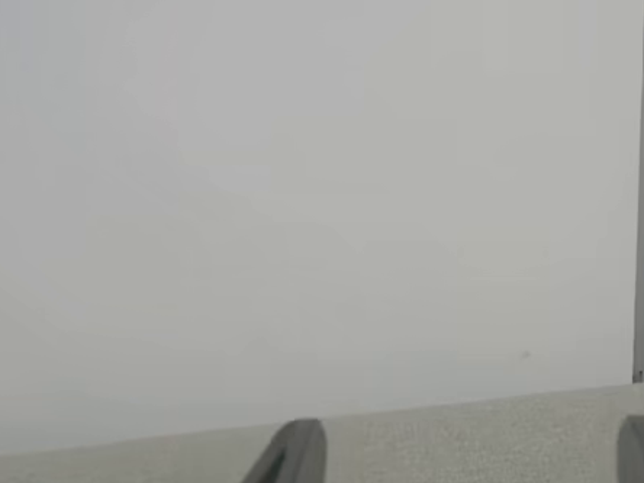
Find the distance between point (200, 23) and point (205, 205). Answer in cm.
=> 13 centimeters.
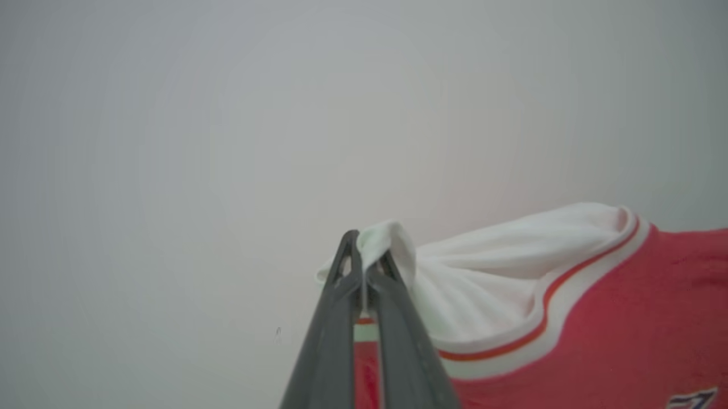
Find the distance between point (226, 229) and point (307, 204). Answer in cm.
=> 9 centimeters.
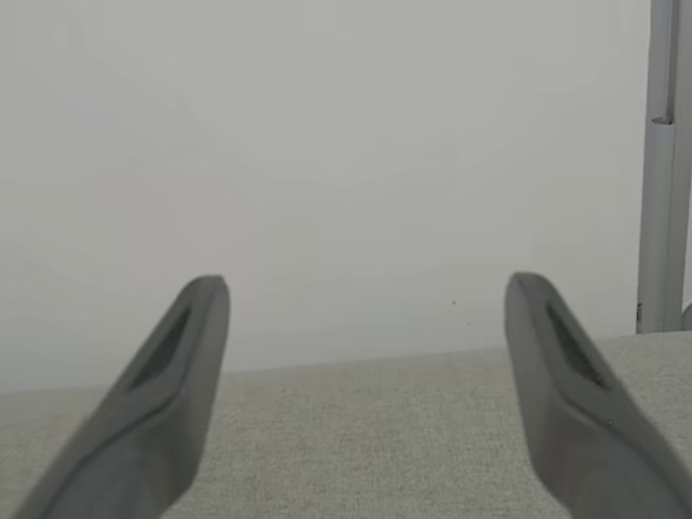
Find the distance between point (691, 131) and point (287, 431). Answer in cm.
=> 41 centimeters.
